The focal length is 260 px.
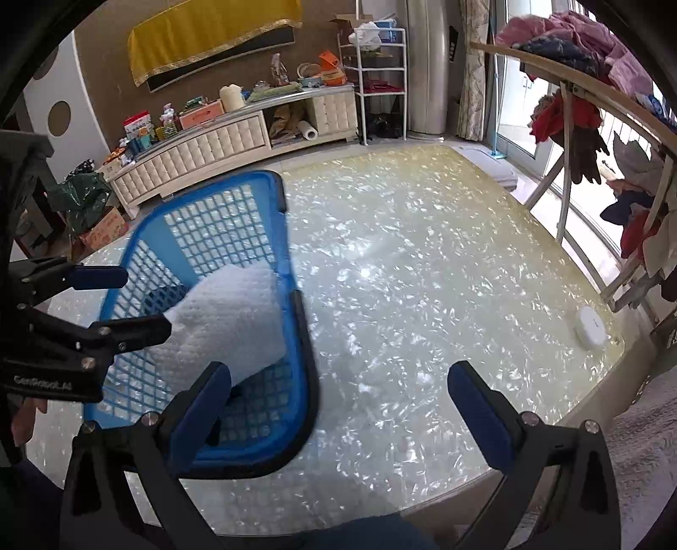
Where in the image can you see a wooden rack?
[592, 92]

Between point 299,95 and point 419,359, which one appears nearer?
point 419,359

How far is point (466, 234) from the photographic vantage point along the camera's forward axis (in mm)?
347

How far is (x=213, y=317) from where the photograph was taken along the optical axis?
0.18m

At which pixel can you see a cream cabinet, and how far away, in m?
[220, 148], 1.303 m

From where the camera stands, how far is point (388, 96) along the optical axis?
1.44m

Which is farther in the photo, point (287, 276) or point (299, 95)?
point (299, 95)

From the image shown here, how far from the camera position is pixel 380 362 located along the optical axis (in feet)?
0.82

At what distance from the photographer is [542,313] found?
258 millimetres

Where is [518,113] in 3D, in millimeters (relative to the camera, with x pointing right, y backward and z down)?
(1454, -1376, -1434)

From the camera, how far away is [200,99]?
1.04 metres

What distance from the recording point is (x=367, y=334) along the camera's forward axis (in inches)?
10.56

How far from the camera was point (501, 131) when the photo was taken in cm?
141.4

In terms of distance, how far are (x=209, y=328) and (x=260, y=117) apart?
1538 millimetres

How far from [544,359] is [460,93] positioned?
195.8 cm

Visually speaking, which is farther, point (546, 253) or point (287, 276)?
point (546, 253)

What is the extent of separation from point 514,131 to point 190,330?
7.840 feet

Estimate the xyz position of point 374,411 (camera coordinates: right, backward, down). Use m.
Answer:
(0.031, -0.220, 0.113)

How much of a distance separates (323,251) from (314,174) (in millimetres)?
225
